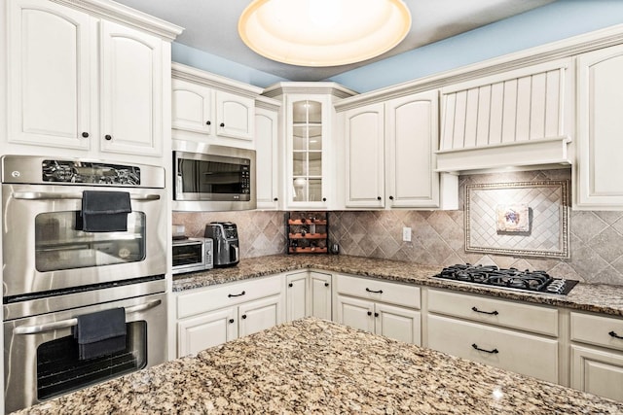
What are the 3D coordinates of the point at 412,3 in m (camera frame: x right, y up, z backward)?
(0.64, 1.31, -2.43)

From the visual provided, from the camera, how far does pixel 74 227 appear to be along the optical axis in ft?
6.10

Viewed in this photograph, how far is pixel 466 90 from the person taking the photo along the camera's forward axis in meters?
2.52

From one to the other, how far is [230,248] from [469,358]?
177cm

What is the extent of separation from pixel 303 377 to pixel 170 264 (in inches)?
60.0

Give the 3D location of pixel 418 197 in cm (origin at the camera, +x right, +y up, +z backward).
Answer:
(78, 7, -279)

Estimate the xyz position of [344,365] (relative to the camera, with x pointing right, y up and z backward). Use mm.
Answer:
(89, -433, -1038)

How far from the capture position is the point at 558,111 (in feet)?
7.02

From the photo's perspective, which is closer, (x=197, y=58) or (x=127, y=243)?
(x=127, y=243)

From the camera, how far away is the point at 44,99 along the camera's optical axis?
5.90 feet

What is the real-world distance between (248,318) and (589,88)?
2.49m

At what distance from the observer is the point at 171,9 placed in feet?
8.21

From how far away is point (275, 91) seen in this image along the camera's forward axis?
129 inches

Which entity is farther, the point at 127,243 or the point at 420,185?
the point at 420,185

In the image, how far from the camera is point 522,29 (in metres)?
2.62

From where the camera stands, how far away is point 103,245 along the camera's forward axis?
197cm

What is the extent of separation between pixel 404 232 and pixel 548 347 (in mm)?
1389

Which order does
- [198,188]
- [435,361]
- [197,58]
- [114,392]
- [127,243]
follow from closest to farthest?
[114,392] < [435,361] < [127,243] < [198,188] < [197,58]

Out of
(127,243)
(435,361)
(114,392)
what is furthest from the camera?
(127,243)

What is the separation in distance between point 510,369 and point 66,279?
236 centimetres

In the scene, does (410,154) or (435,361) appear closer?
(435,361)

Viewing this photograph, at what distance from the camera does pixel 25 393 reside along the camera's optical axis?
172 centimetres

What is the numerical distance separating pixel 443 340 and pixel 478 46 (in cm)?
212
